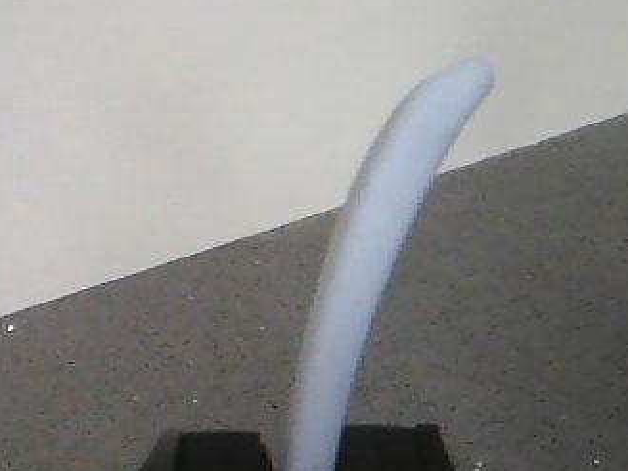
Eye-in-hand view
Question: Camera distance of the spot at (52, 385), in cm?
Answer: In this image, the depth of the spot at (52, 385) is roughly 61.2cm.

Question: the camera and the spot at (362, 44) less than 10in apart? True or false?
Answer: false

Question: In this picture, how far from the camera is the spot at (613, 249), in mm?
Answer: In this image, the depth of the spot at (613, 249) is roughly 609mm.

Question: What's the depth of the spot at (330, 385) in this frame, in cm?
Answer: The depth of the spot at (330, 385) is 11.0cm.

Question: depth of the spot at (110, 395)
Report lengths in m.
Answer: Seen from the camera, the spot at (110, 395) lies at a depth of 0.594m.

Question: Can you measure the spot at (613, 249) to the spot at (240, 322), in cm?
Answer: The straight-line distance between the spot at (613, 249) and the spot at (240, 322) is 24.8cm.

